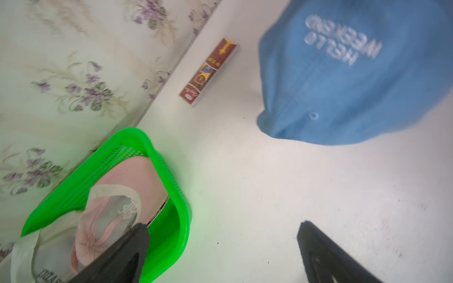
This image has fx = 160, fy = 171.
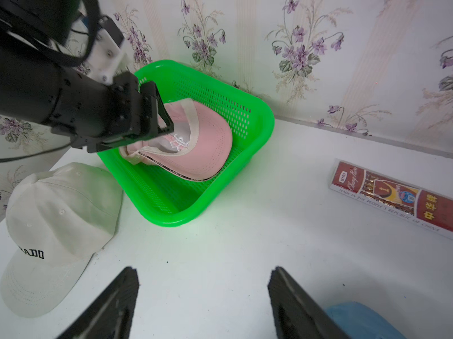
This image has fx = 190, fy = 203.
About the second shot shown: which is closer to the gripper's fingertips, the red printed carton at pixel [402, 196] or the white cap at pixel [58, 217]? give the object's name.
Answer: the white cap
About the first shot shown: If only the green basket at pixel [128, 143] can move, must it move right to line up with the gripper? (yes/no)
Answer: yes
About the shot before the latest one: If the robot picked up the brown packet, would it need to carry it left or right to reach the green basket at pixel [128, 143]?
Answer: left
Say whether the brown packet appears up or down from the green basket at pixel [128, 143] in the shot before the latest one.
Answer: up
